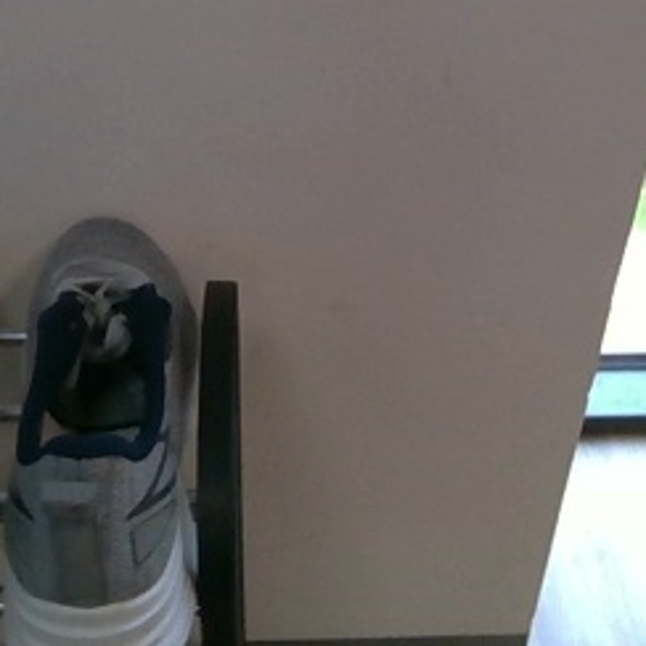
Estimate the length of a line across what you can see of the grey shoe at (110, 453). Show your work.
Physical span ≈ 7.4 cm
Edges: (17, 453), (179, 454)
Span in the image = sqrt((179 - 17)^2 + (454 - 453)^2) = 162 px
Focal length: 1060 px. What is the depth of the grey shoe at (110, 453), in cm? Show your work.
Distance = focal length * physical span / span in the image = 1060 * 7.4 / 162 = 48.4 cm
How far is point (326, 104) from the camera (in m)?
0.568
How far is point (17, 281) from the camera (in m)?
0.614
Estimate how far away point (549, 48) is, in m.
0.561
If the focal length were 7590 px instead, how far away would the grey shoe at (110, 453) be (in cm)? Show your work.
Distance = focal length * physical span / span in the image = 7590 * 7.4 / 162 = 346.7 cm
